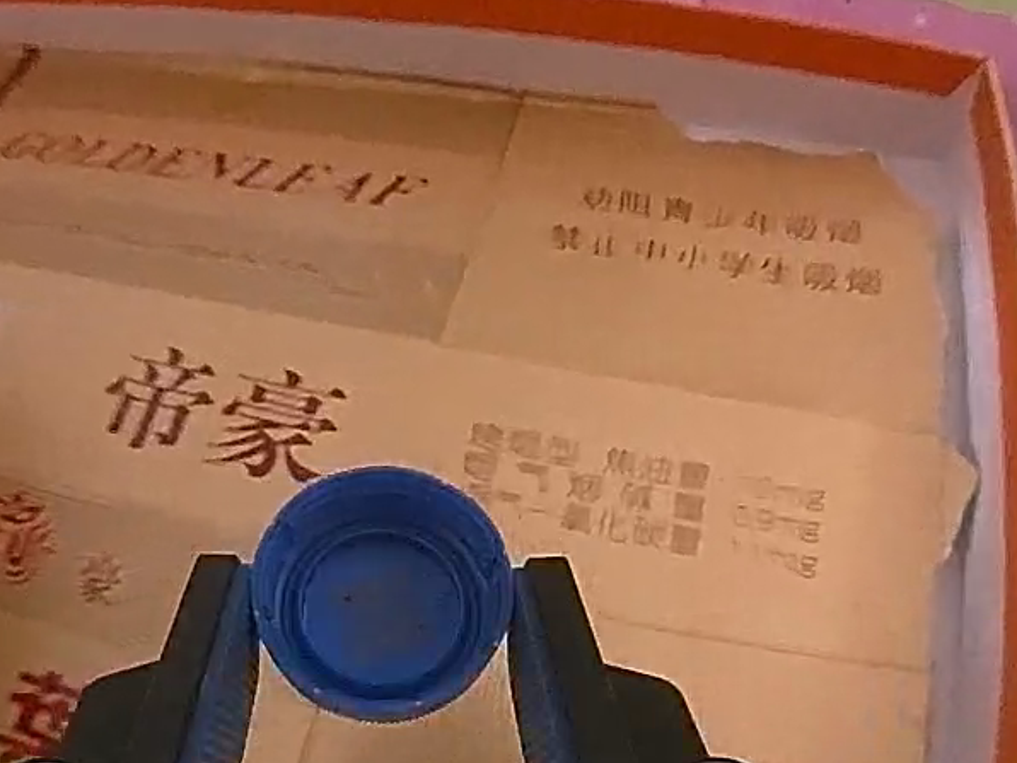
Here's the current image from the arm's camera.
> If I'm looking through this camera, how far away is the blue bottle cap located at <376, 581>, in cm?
12.6 cm
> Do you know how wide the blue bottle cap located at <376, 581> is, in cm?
3.1 cm
